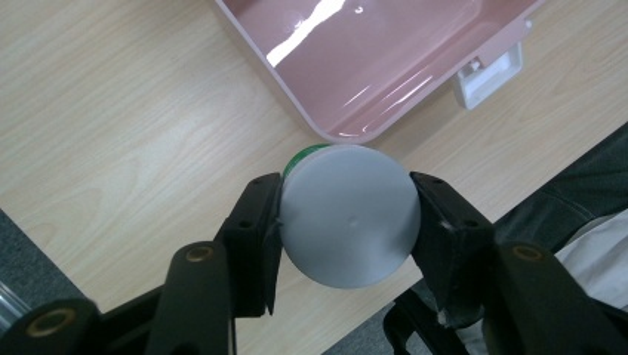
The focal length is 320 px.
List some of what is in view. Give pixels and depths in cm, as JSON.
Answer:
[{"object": "small round container", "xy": [348, 215], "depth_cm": 9.0}]

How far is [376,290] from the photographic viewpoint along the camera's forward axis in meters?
0.32

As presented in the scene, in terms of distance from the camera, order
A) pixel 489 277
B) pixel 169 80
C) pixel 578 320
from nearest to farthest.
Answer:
pixel 578 320
pixel 489 277
pixel 169 80

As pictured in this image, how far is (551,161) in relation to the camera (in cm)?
32.5

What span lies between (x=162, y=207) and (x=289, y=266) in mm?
127

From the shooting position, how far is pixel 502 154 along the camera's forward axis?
317 mm

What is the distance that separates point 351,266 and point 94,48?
28.7cm

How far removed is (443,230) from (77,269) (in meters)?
0.32

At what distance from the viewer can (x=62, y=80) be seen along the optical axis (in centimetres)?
26.1

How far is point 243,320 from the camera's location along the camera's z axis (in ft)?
1.00

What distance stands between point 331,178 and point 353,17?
239 millimetres

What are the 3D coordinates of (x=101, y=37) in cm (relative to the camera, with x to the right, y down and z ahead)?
(-17.4, -11.5, 26.0)

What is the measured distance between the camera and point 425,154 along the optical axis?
1.005 ft

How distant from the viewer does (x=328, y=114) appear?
0.948 feet

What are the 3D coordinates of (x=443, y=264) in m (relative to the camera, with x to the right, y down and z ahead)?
(0.031, 0.021, 0.078)

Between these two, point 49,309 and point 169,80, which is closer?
point 49,309

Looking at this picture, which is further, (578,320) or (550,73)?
(550,73)

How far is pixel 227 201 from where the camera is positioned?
0.948 feet
